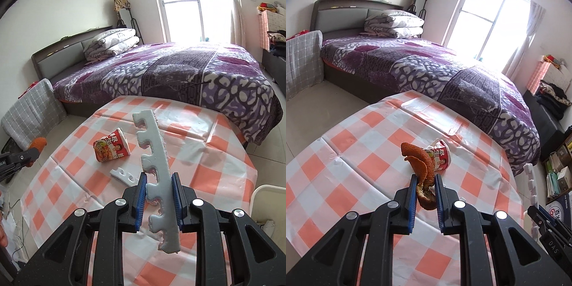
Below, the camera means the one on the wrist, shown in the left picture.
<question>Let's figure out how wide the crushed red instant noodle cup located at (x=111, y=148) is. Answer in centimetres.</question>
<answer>Just about 6.0 centimetres.</answer>
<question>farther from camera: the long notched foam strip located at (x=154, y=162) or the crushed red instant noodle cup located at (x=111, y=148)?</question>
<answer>The crushed red instant noodle cup.</answer>
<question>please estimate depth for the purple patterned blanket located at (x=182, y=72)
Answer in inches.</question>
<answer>18.3 inches from the camera.</answer>
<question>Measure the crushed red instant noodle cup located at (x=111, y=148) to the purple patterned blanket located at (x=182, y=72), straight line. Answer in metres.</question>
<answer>0.379 metres</answer>
